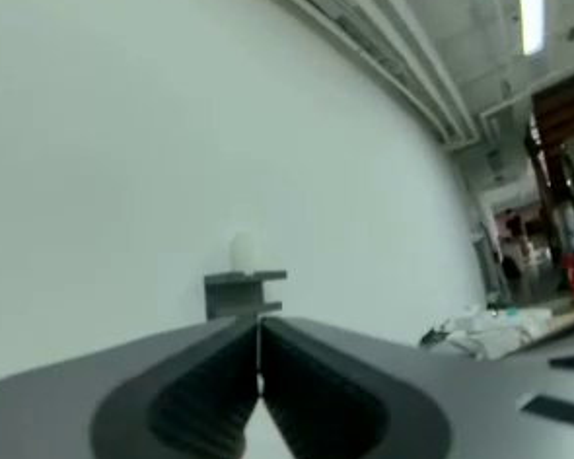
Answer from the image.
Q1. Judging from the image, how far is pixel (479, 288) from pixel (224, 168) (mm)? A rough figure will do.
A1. 3408 mm

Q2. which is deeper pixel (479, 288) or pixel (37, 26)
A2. pixel (479, 288)

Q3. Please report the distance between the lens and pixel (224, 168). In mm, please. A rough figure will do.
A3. 703 mm

